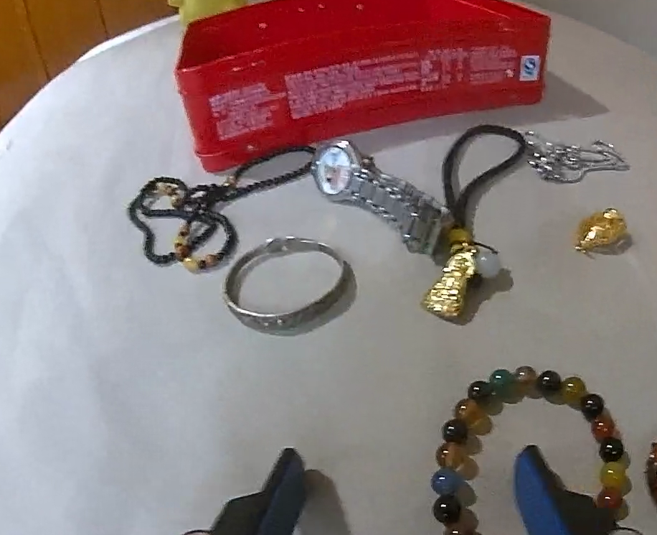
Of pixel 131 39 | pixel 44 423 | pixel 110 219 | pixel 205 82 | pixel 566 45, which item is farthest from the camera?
pixel 131 39

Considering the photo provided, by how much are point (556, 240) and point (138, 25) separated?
229.5 cm

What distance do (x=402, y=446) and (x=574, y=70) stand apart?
0.390 metres

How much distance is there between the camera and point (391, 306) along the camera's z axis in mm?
160

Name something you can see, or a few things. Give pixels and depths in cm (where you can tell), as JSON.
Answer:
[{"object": "black bead necklace", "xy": [181, 220]}, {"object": "small gold charm", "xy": [602, 230], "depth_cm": 16.6}, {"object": "silver bangle", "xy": [288, 284]}, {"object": "open red tin", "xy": [367, 90], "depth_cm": 25.4}, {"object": "silver chain", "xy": [575, 159]}, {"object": "multicoloured bead bracelet", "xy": [554, 388]}]

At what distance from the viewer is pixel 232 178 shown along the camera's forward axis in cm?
24.7

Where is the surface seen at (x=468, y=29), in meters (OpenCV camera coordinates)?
(0.079, -0.153, 0.239)

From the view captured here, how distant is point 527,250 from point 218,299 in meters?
0.130

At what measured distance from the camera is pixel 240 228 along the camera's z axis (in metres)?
0.212

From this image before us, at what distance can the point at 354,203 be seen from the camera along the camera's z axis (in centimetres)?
21.2

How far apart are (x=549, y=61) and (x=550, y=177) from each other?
24.0 cm

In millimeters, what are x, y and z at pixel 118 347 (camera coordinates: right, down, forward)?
(-89, 30, 168)

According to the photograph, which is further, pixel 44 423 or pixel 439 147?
pixel 439 147

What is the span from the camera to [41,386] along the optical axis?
0.161m

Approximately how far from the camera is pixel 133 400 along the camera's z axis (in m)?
0.148

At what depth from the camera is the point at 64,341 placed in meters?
0.178

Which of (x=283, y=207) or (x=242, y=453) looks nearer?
(x=242, y=453)

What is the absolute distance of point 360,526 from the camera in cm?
10.4
